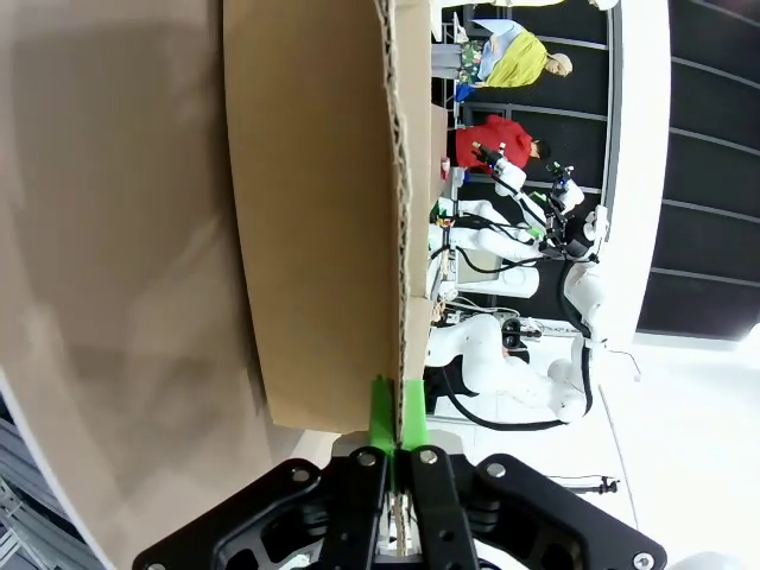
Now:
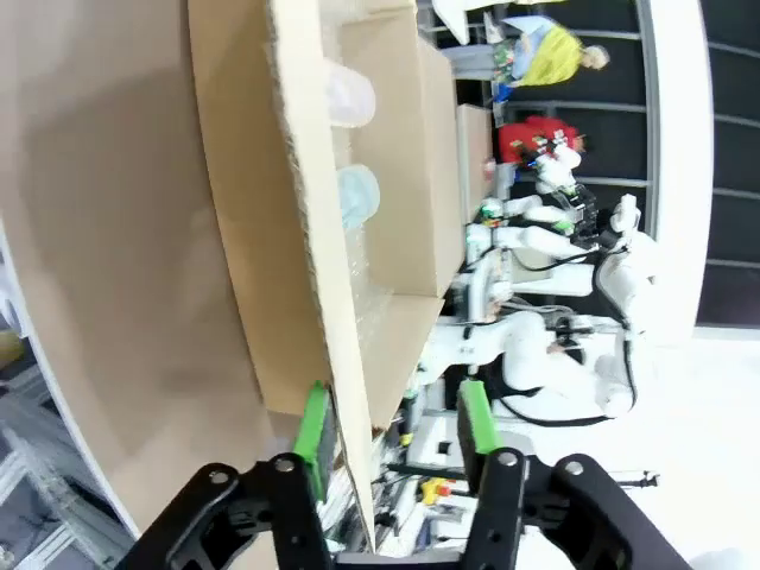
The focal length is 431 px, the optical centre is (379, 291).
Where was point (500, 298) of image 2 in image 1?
[446, 297]
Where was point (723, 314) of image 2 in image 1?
[665, 321]
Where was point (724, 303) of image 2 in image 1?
[667, 311]
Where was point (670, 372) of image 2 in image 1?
[611, 375]
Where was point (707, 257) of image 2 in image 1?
[652, 265]
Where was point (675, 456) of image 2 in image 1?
[616, 458]
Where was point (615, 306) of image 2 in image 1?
[580, 315]
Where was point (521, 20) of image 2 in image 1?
[491, 22]
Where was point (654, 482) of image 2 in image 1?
[614, 488]
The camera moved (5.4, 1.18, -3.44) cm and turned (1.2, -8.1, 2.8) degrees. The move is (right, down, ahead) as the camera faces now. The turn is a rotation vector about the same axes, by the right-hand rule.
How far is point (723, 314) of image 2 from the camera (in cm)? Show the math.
In image 1: (665, 321)
Lens distortion: too large to triangulate
Depth by eye ≈ 416.0 cm
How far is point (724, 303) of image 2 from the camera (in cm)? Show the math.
In image 1: (667, 311)
Lens distortion: too large to triangulate
Depth by eye ≈ 411.4 cm
